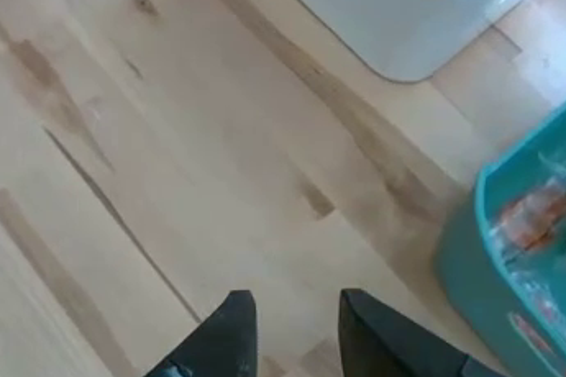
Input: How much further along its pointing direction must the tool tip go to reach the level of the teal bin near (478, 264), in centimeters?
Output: approx. 8.8 centimeters
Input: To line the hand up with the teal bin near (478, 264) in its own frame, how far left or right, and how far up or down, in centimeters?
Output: right: 7.2 centimeters / down: 2.8 centimeters
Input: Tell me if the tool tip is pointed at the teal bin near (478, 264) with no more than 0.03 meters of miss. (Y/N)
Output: N
